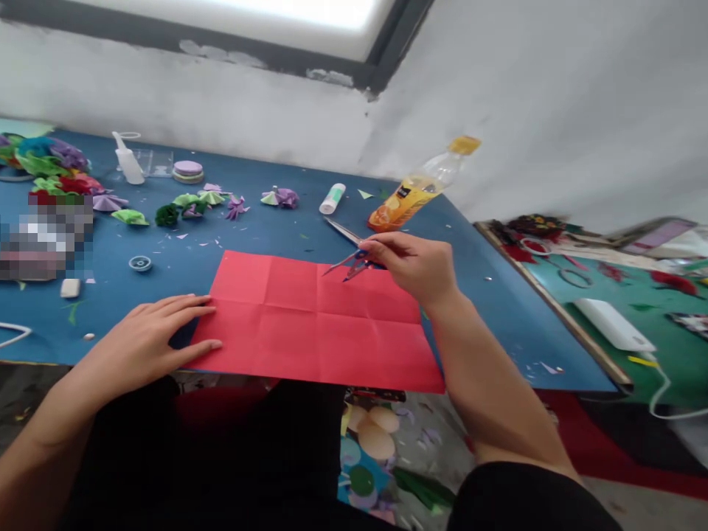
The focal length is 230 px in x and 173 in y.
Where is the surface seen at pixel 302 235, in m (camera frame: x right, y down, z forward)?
(-0.087, -0.068, 0.404)

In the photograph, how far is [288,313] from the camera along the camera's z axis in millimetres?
299

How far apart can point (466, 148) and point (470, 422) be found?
1.396ft

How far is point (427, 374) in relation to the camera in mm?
315

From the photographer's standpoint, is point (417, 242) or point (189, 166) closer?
point (417, 242)

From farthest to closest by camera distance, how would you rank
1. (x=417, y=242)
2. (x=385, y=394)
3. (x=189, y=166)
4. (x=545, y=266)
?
(x=385, y=394) → (x=545, y=266) → (x=189, y=166) → (x=417, y=242)

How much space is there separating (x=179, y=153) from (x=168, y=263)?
0.389 metres

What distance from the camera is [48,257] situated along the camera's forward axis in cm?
18.5

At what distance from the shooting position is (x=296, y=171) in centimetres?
55.6

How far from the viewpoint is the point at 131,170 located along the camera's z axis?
0.301m

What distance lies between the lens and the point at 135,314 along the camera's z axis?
181 mm

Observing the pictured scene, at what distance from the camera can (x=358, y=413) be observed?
3.094 ft

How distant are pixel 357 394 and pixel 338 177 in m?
1.116

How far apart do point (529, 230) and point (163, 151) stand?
1212 mm

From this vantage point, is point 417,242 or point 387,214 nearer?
point 417,242

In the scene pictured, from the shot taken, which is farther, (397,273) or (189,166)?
(189,166)

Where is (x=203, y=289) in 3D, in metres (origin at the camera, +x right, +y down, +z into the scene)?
(-0.190, 0.044, 0.262)

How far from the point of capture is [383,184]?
0.652 m

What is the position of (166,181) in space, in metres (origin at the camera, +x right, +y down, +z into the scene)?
(-0.349, -0.220, 0.359)

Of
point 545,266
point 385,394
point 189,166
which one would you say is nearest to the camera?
point 189,166

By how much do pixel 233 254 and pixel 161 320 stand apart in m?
0.167

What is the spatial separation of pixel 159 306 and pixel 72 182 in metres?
0.322

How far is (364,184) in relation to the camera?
618mm
